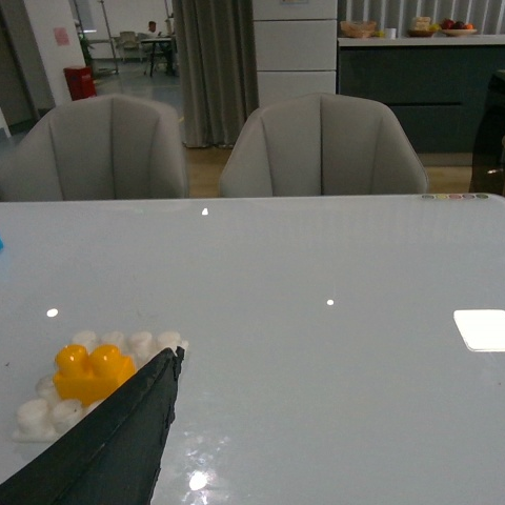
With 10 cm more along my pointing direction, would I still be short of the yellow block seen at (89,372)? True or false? True.
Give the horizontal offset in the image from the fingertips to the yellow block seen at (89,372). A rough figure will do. Best guess: 20 cm to the left.
